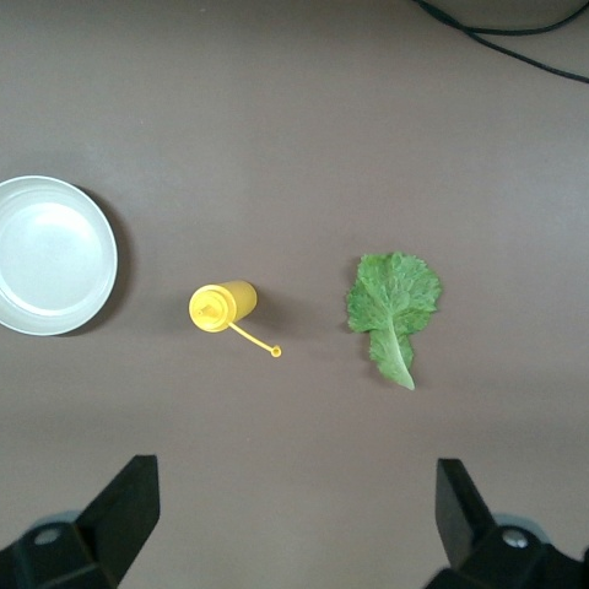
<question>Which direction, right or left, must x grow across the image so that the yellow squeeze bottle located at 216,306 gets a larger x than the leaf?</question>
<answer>Left</answer>
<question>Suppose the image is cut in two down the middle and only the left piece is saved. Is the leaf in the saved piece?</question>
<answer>No</answer>
